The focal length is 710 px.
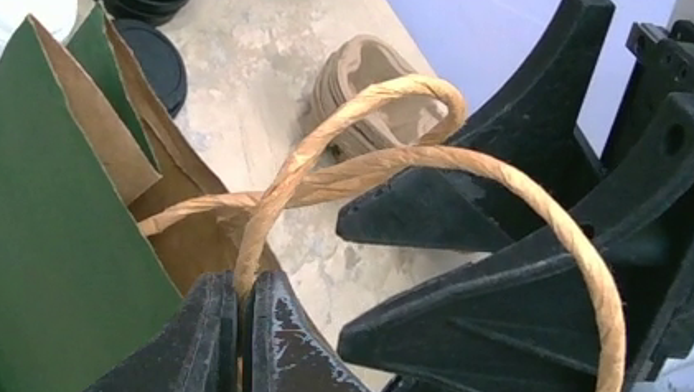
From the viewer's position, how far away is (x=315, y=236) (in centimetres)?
58.3

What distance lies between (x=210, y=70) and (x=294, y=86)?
8.9 centimetres

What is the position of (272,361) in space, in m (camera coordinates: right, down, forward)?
(-0.010, 0.022, 0.093)

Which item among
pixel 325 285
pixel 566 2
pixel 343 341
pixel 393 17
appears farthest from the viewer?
pixel 393 17

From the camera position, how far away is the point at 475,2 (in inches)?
30.61

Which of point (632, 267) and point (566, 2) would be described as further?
point (566, 2)

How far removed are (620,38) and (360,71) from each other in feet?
0.889

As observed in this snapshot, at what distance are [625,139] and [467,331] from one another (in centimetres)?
8.1

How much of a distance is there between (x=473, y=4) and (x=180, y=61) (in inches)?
14.78

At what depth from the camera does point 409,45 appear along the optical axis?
31.09 inches

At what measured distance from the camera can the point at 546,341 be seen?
0.202 m

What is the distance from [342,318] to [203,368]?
485mm

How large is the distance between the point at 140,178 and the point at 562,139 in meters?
0.145

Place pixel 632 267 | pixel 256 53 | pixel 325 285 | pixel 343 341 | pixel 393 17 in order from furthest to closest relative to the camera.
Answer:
1. pixel 393 17
2. pixel 256 53
3. pixel 325 285
4. pixel 343 341
5. pixel 632 267

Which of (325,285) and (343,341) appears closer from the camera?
(343,341)

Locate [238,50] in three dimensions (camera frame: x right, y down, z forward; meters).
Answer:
(-0.095, -0.126, 0.603)

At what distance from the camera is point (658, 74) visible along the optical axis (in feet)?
0.688

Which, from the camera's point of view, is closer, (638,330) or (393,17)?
(638,330)

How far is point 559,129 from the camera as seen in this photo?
25.1cm

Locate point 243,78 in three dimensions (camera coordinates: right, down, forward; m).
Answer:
(-0.089, -0.100, 0.594)

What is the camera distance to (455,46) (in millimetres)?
811

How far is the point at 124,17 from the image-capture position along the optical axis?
0.524 m

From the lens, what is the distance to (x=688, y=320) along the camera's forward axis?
0.620 ft
